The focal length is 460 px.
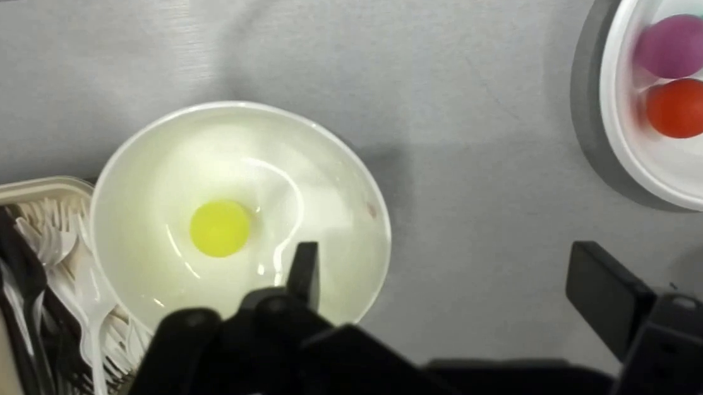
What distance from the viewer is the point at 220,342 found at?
0.353ft

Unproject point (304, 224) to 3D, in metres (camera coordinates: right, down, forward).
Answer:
(-0.035, 0.020, 0.344)

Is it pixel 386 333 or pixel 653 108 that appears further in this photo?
pixel 386 333

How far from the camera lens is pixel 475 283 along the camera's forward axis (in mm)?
387

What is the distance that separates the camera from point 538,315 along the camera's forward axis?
40.2 cm

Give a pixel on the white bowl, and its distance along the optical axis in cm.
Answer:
(332, 178), 32.5 cm

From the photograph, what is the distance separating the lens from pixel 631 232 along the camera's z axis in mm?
374

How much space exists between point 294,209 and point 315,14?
13.6 cm

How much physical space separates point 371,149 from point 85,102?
0.20 metres

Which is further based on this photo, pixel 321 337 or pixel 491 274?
pixel 491 274

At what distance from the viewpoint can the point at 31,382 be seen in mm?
374

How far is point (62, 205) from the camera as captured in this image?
328 millimetres

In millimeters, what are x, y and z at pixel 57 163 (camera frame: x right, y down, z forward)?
(-208, -24, 329)

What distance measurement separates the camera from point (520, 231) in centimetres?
36.9

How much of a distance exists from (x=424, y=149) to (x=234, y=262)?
0.542ft

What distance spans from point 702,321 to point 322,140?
0.670 ft

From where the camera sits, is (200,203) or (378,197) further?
(200,203)

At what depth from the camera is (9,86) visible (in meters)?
0.31
